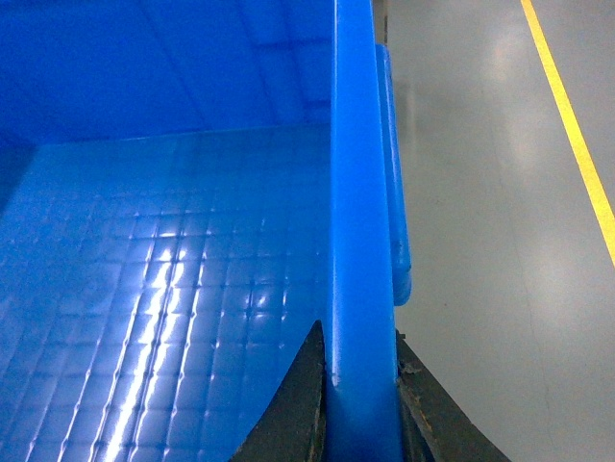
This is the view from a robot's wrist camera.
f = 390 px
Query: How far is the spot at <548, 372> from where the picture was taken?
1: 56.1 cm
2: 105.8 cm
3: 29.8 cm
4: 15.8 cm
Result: 2
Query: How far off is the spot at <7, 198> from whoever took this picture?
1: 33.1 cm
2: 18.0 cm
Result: 1
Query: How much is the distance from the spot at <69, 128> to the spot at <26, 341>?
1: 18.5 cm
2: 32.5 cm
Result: 1
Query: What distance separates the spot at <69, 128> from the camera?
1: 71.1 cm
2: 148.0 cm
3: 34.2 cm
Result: 3
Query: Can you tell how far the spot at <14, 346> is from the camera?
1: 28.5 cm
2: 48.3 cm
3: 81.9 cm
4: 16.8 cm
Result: 1
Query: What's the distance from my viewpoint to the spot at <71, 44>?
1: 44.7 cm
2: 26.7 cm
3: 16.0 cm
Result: 2
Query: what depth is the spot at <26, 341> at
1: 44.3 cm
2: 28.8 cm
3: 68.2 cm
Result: 2
